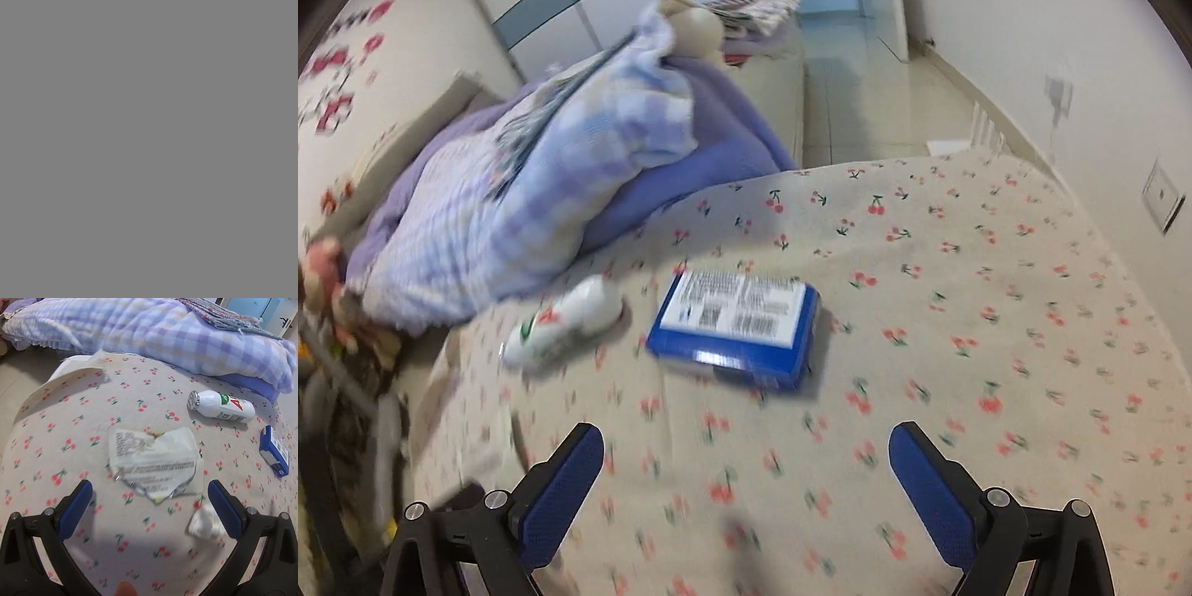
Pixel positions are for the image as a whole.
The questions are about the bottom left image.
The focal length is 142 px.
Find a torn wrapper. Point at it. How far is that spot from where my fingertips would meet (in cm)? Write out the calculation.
Where the fingertips would meet: pixel (149, 480), depth ≈ 13.1 cm
Torn wrapper: pixel (153, 460), depth ≈ 13.8 cm
Ahead = object depth − fingertip depth = 13.8 − 13.1 = 0.7 cm
Right of the fingertips ≈ 0.4 cm
Down from the fingertips ≈ -1.7 cm
Distance = √(ahead² + right² + down²) = √(0.7² + 0.4² + (-1.7)²) = 1.9 cm
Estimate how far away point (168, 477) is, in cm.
13.6
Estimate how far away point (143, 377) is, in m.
0.199
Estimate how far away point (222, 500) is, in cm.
8.3
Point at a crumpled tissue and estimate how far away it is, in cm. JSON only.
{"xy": [204, 523], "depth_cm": 11.8}
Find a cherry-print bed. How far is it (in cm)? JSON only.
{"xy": [64, 426], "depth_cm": 14.5}
